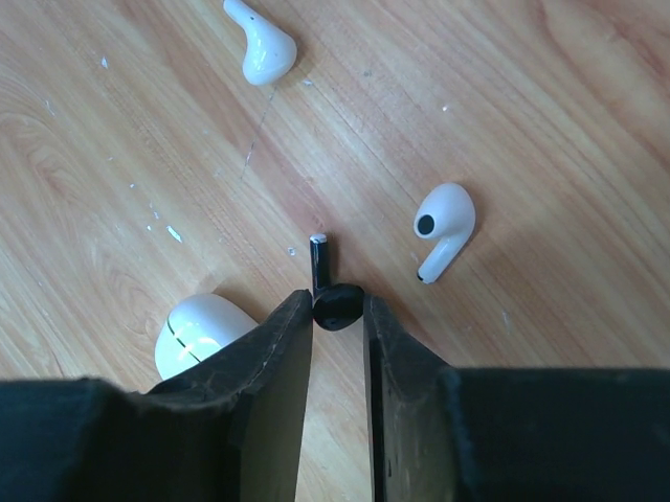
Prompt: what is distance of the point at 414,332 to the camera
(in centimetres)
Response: Looks like 14.8 centimetres.

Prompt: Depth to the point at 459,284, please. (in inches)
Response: Roughly 5.4 inches from the viewpoint.

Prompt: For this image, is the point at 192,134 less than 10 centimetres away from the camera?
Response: no

